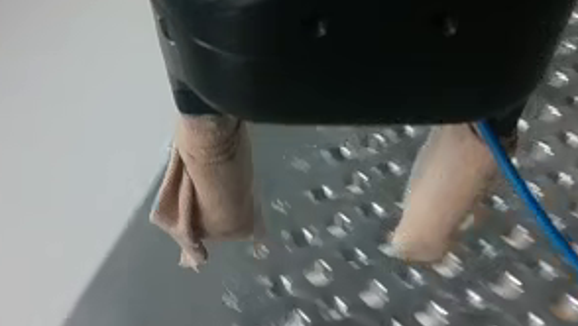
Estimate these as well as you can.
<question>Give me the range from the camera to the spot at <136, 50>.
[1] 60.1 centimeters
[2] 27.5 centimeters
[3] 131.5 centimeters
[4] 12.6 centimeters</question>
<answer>2</answer>
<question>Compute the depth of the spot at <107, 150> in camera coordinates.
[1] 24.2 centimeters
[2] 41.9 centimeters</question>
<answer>1</answer>
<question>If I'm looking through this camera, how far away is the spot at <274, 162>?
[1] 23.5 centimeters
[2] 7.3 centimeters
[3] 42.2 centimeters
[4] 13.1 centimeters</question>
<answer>1</answer>
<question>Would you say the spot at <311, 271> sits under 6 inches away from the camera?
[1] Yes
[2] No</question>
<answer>2</answer>
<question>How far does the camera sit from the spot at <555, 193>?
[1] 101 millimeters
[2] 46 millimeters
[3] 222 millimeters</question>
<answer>3</answer>
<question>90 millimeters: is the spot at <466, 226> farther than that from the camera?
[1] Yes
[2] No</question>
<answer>1</answer>
